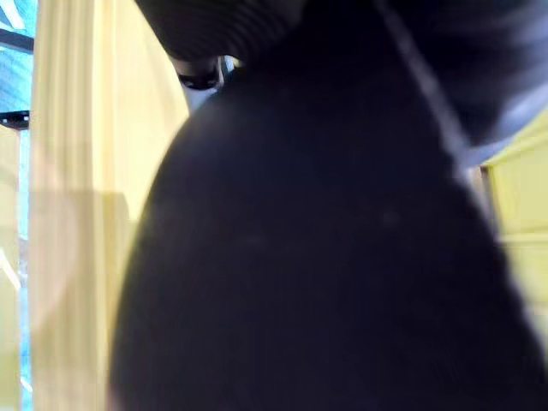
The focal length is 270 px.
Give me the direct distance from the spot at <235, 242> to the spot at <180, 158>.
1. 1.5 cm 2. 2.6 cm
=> 2. 2.6 cm
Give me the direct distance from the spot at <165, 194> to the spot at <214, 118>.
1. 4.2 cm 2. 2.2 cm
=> 2. 2.2 cm
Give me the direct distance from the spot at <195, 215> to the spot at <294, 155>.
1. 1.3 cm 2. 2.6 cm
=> 2. 2.6 cm
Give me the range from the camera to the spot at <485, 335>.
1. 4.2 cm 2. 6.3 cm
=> 1. 4.2 cm
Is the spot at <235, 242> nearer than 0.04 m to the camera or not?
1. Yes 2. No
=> 2. No
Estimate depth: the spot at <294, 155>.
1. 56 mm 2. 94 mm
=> 1. 56 mm
